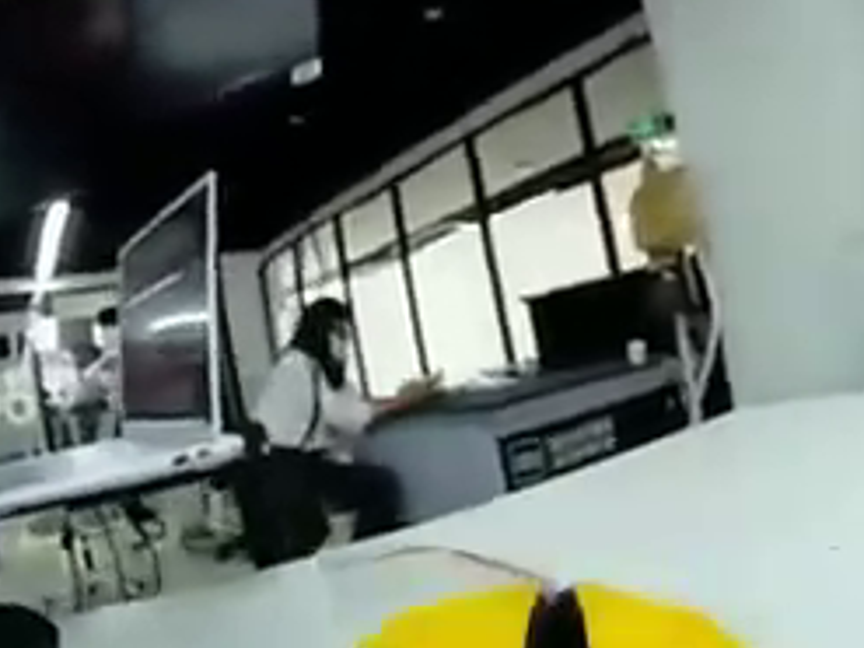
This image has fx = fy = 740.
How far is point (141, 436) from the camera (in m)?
0.719
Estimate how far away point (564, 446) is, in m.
2.433
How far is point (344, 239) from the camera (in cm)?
602.2
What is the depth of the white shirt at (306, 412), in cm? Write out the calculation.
Actual span ≈ 37.2 cm
Opposite edges: (265, 382), (344, 441)
Span in the image = √((344 − 265)² + (441 − 382)²) = 99 px
Distance from the camera = focal length × actual span ÷ span in the image = 740 × 37.2 ÷ 99 = 278.1 cm
